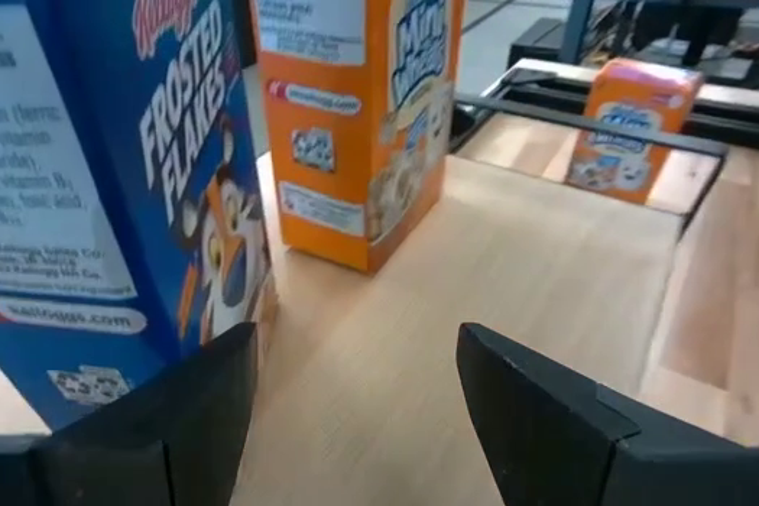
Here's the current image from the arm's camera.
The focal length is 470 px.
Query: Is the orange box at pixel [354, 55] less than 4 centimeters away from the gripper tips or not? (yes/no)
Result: no
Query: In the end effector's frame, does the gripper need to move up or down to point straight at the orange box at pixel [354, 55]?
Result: up
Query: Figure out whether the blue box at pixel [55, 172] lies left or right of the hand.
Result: left
